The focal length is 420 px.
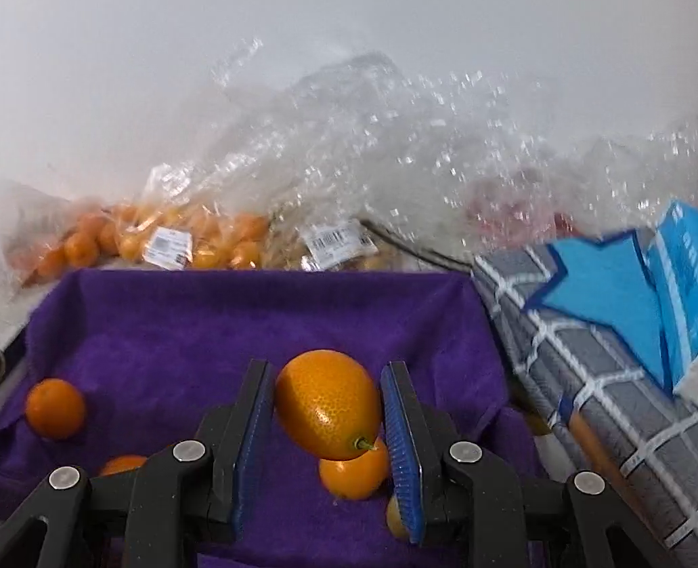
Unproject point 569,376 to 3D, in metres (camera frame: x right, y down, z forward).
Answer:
(0.110, 0.047, 0.184)

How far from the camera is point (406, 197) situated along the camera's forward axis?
1.167 ft

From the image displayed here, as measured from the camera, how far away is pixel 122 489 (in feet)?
0.227

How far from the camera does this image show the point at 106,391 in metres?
0.240

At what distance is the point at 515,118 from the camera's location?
36.2 cm

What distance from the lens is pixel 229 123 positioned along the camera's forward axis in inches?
15.67

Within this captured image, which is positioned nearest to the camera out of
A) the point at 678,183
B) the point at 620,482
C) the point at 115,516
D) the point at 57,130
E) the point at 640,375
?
the point at 115,516

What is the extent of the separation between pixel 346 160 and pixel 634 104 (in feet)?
1.115

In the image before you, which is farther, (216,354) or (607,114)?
(607,114)

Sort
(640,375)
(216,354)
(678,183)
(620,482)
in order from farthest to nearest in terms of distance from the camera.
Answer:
(678,183) → (216,354) → (640,375) → (620,482)

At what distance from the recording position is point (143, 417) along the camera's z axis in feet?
0.738

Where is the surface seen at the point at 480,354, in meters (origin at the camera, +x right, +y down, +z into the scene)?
(0.073, 0.039, 0.222)

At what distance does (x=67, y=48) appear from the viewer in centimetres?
35.7

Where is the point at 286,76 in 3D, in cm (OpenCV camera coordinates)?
(-6.1, -20.7, 37.7)

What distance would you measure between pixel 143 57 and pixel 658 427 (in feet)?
1.753

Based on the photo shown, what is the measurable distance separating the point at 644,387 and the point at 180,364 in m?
0.287

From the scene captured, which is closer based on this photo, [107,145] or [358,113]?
[358,113]

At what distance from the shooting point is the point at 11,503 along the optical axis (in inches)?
5.15

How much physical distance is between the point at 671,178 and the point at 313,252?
1.271 ft

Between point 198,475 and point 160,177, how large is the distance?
405 millimetres

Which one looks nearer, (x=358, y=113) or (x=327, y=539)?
(x=327, y=539)

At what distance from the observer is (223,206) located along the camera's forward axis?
0.381 m

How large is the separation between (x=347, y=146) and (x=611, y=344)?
11.00 inches
